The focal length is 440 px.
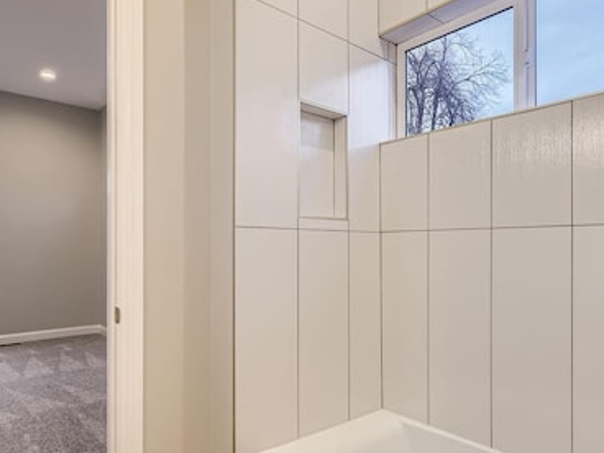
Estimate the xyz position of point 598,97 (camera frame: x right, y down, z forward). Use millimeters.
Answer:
(951, -410, 1368)

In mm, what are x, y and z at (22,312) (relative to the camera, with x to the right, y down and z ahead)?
(-3048, 964, 5022)

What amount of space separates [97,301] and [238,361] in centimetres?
455

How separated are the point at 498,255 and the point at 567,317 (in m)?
0.32

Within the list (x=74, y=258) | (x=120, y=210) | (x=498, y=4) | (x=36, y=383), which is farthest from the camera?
(x=74, y=258)

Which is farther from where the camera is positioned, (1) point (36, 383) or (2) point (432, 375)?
(1) point (36, 383)

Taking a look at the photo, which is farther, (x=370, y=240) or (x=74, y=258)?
(x=74, y=258)

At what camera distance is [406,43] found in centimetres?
217

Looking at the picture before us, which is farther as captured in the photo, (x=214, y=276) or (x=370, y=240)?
(x=370, y=240)

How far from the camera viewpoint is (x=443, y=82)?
6.68ft

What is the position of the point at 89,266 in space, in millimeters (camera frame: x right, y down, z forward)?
(-2532, 503, 5480)

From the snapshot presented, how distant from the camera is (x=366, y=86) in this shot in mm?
2055

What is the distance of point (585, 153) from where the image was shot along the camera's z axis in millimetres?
1385

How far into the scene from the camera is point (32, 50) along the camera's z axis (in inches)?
158

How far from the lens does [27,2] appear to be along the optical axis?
10.7ft

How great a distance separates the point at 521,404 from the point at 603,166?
87 cm

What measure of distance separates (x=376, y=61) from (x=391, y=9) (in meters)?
0.23

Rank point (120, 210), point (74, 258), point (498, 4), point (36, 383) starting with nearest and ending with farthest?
point (120, 210) → point (498, 4) → point (36, 383) → point (74, 258)

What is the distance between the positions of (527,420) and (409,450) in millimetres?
541

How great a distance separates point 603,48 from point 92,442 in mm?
3030

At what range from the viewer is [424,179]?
1883 mm

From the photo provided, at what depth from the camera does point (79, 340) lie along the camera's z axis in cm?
508

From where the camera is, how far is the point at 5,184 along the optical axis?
4.98 meters
